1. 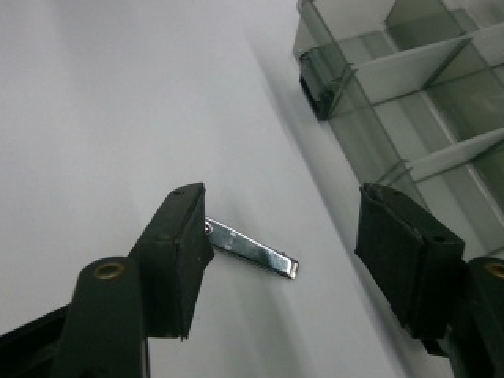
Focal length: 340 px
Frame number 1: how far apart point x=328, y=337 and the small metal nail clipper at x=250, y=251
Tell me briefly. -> About 50 millimetres, straight-line.
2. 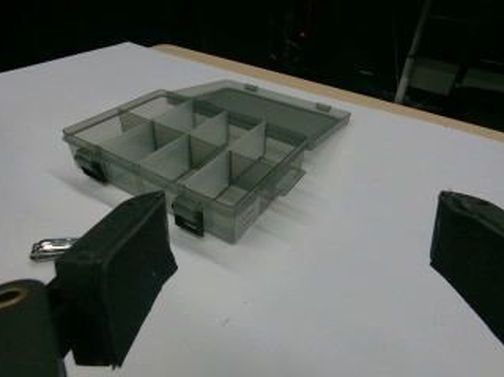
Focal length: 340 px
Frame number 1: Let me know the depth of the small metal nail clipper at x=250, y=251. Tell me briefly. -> 153 millimetres, roughly.
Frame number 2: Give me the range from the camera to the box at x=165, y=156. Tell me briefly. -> Roughly 313 millimetres.
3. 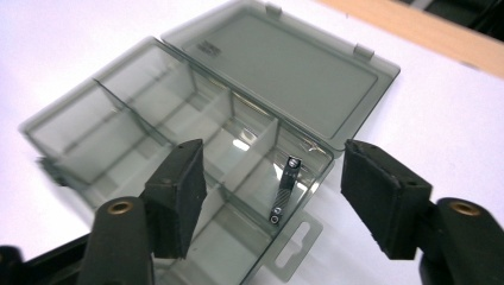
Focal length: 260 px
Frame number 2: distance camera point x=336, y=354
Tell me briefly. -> Around 206 millimetres.
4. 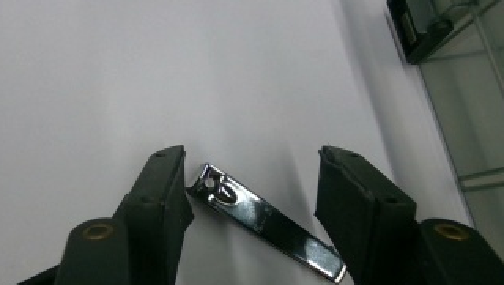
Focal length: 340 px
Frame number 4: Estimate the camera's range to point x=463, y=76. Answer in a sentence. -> The depth is 113 millimetres.
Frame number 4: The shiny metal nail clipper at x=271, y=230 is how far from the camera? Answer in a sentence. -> It's about 105 millimetres away.
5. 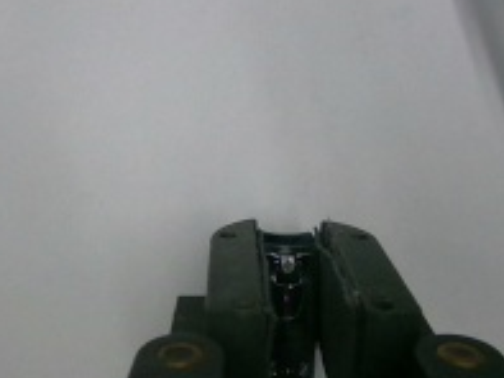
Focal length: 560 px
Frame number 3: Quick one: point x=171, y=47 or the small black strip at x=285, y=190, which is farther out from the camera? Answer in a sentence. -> Point x=171, y=47 lies farther out.
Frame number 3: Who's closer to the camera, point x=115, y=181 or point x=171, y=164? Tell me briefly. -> Closer: point x=171, y=164
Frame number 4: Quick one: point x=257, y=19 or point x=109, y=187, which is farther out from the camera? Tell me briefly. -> Point x=257, y=19.
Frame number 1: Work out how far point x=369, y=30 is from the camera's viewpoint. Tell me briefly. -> 206 millimetres from the camera.
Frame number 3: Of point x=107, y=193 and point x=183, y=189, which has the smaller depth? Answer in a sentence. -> The nearer one is point x=183, y=189.
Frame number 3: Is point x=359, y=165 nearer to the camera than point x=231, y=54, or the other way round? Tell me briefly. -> Point x=359, y=165, by the look of it.
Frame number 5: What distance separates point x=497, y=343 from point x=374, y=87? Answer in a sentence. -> My estimate is 59 millimetres.
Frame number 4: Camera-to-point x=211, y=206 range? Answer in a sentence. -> Its depth is about 104 millimetres.
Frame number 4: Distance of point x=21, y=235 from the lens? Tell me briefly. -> 104 millimetres from the camera.
